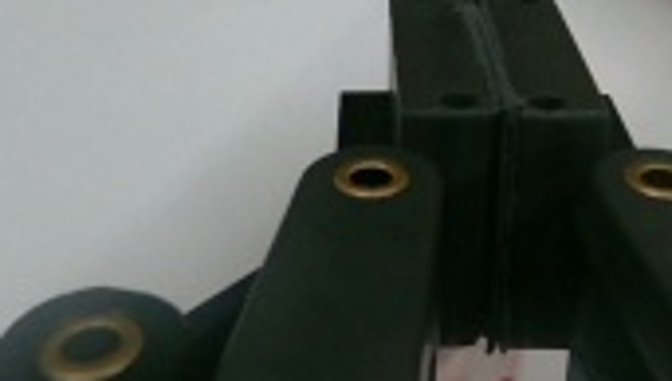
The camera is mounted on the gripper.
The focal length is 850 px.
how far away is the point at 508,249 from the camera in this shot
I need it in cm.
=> 9.1 centimetres from the camera.
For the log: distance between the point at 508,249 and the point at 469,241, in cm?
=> 0.4 centimetres
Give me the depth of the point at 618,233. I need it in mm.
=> About 72 millimetres from the camera.
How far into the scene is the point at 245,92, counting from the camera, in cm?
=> It's 28.1 centimetres away.
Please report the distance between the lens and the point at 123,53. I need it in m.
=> 0.293 metres.
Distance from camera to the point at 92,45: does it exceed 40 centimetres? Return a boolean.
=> False
